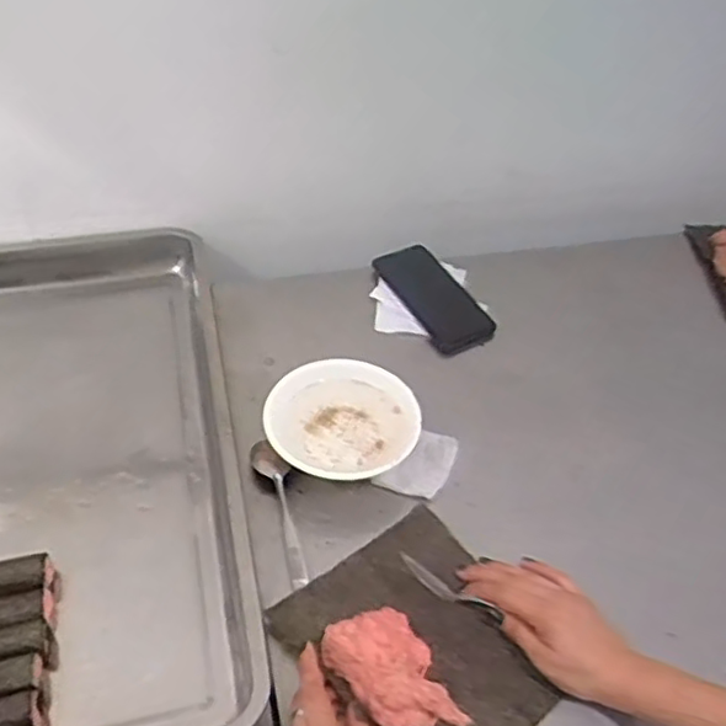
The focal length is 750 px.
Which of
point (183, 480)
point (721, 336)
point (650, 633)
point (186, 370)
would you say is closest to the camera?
point (650, 633)

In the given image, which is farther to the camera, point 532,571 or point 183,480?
point 183,480

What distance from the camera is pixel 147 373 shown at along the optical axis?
80.9cm

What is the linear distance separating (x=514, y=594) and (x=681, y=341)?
424mm

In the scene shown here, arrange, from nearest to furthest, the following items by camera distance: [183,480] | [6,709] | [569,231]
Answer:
[6,709] → [183,480] → [569,231]

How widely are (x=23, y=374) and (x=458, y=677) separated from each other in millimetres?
545

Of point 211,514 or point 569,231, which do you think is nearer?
point 211,514

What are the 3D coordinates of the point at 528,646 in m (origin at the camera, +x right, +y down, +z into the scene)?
(0.130, 0.223, 0.586)

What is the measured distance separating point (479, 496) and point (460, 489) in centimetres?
1.9

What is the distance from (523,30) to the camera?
786 mm

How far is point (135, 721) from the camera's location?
558 mm

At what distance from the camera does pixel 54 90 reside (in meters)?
0.80

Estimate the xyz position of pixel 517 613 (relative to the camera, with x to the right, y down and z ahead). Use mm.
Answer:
(123, 199, 595)

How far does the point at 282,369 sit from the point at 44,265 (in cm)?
31.7

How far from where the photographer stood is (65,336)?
2.748ft

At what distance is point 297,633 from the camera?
23.50 inches

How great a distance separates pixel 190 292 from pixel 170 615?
406mm

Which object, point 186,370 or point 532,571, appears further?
point 186,370

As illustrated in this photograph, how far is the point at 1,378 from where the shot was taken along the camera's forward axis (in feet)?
2.62

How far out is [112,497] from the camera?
0.70 meters

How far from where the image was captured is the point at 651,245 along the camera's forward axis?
37.91 inches

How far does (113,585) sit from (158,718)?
120 mm

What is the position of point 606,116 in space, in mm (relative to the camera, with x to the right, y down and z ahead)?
(296, -301, 912)
